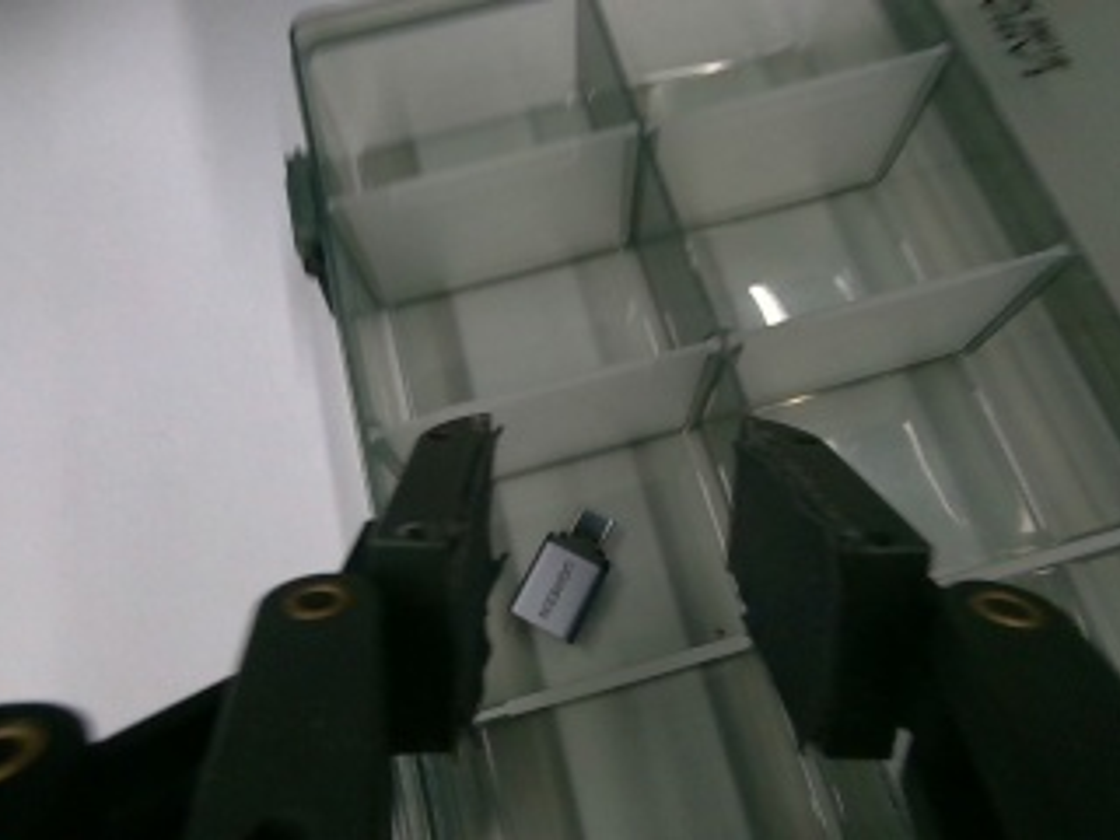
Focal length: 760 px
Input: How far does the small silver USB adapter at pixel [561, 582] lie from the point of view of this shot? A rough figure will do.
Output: ~15cm
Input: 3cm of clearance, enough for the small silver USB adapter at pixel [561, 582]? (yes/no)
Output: Yes
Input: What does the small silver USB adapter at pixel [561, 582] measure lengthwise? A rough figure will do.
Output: ~3cm
